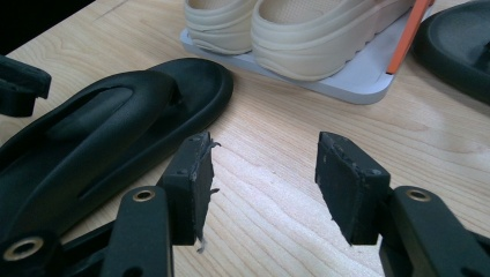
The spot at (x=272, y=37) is 6 cm above the table.
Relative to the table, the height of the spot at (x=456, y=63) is 2 cm.
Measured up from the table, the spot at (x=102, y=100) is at 5 cm.
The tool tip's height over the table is 8 cm.
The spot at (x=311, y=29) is 6 cm above the table.
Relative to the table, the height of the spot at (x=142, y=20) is 0 cm.
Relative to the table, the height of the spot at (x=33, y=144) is 3 cm.
